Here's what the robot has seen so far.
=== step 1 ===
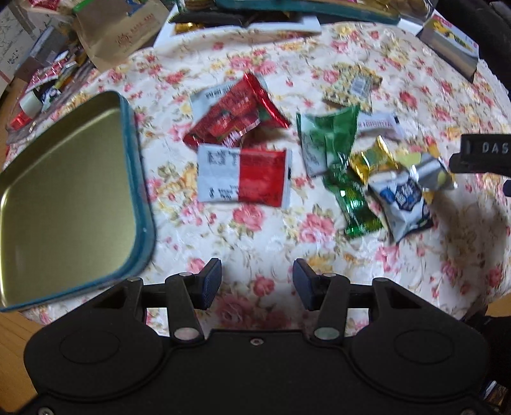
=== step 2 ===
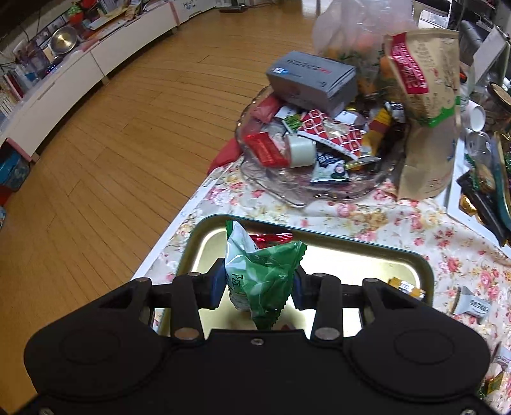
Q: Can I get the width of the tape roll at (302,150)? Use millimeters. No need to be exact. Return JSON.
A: {"result_mm": 34}
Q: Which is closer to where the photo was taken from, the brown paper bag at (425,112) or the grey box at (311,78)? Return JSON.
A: {"result": "brown paper bag"}
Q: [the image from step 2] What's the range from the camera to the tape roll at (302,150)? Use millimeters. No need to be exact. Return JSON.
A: {"result_mm": 289}
